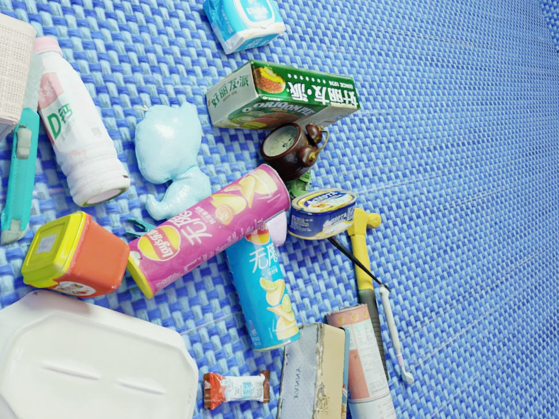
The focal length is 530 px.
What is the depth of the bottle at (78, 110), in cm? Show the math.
Opposite edges: (35, 38), (110, 198)
Physical span parallel to the image plane: about 20.6 cm
Span in the image = sqrt((110 - 35)^2 + (198 - 38)^2) = 177 px
Depth = focal length * physical span / span in the image = 530 * 20.6 / 177 = 61.7 cm
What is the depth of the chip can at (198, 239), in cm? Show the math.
Opposite edges: (131, 276), (282, 179)
Physical span parallel to the image plane: about 22.0 cm
Span in the image = sqrt((282 - 131)^2 + (276 - 179)^2) = 179 px
Depth = focal length * physical span / span in the image = 530 * 22.0 / 179 = 65.1 cm
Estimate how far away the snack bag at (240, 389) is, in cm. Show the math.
Opposite edges: (203, 391), (270, 388)
Physical span parallel to the image plane: about 8.7 cm
Span in the image = sqrt((270 - 203)^2 + (391 - 388)^2) = 67 px
Depth = focal length * physical span / span in the image = 530 * 8.7 / 67 = 68.8 cm
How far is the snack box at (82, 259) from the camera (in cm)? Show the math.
Opposite edges: (25, 256), (129, 255)
Physical span parallel to the image plane: about 11.0 cm
Span in the image = sqrt((129 - 25)^2 + (256 - 255)^2) = 104 px
Depth = focal length * physical span / span in the image = 530 * 11.0 / 104 = 56.1 cm
